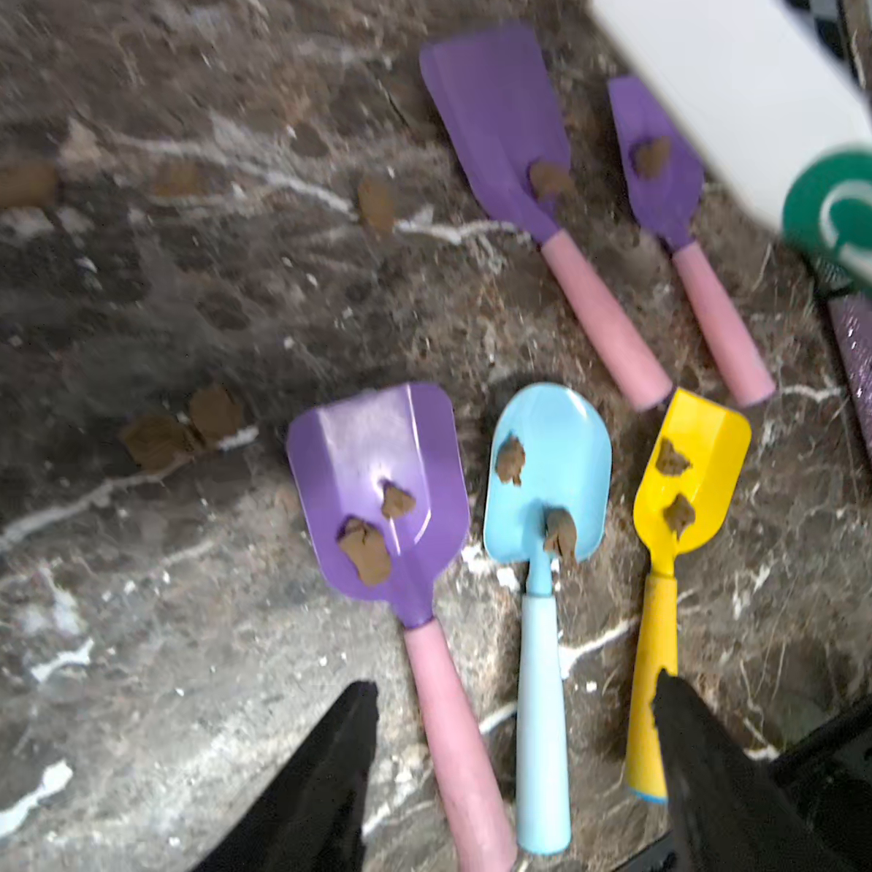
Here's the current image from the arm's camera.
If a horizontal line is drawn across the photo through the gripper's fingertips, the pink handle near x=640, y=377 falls above it.
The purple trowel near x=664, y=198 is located 11.8 inches from the end effector's fingertips.
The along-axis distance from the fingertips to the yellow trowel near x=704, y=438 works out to 7.8 inches.
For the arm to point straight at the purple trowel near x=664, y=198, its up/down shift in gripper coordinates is 2.6 inches up.
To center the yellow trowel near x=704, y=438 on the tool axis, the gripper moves 4.7 inches to the right and 2.2 inches down.
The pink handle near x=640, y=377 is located 7.7 inches from the end effector's fingertips.
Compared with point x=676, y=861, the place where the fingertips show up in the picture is higher.
